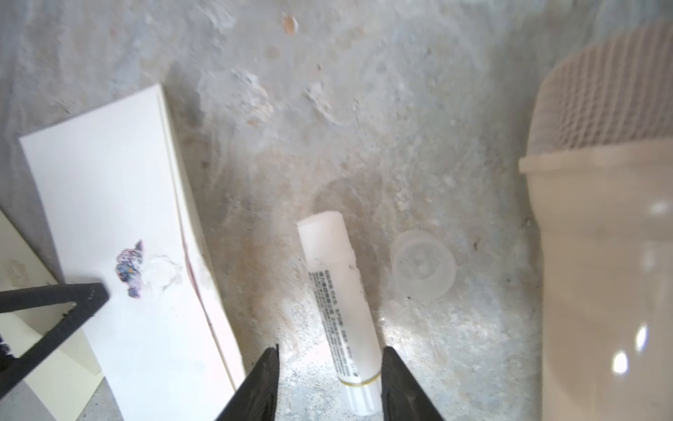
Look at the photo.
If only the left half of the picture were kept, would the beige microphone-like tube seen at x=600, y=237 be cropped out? yes
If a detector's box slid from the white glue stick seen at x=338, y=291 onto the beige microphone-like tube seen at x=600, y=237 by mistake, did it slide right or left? right
